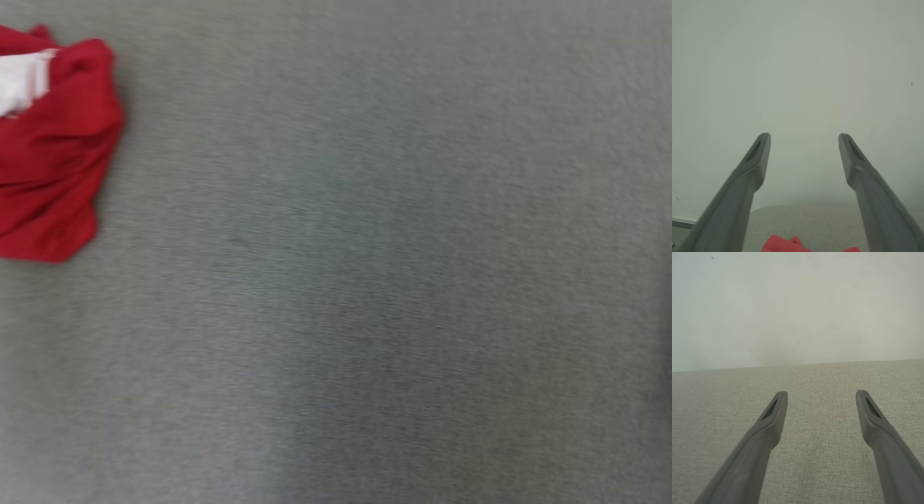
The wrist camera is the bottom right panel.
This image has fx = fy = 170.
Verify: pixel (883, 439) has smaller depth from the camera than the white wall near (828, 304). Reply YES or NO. YES
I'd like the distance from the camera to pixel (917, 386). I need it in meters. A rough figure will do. approximately 0.22 meters
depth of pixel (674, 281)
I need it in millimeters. approximately 572 millimeters
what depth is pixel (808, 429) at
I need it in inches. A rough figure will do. approximately 8 inches
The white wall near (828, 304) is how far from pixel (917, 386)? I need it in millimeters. approximately 339 millimeters
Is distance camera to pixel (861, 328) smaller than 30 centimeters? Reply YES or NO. NO
